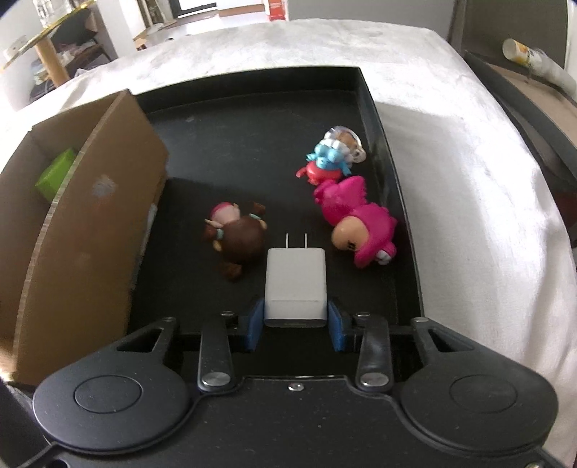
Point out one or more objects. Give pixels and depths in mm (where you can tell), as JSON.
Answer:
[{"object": "black tray", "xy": [390, 151]}, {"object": "white charger", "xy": [295, 283], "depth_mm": 133}]

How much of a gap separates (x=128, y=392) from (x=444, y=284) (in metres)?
0.181

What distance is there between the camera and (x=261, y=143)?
237 millimetres

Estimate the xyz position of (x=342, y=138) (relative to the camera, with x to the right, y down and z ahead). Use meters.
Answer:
(0.038, -0.082, 0.208)

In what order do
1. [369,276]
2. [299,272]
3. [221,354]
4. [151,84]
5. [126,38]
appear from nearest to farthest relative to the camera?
[221,354]
[299,272]
[369,276]
[151,84]
[126,38]

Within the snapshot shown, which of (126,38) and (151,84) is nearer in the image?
(151,84)

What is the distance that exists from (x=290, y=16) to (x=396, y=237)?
154.3 cm

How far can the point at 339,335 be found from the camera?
0.310ft

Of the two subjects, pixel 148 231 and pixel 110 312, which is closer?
pixel 110 312

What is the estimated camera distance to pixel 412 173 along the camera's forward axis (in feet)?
0.694

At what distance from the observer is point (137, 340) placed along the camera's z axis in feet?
0.236

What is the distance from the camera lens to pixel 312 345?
0.154 meters

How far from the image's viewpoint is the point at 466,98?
26.7 cm

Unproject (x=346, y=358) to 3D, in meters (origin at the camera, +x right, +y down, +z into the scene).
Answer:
(0.031, 0.073, 0.149)

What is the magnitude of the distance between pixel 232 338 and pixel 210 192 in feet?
0.503

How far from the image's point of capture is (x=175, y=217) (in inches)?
8.10

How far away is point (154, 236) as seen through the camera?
0.199 metres

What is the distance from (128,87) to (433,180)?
51.7 centimetres
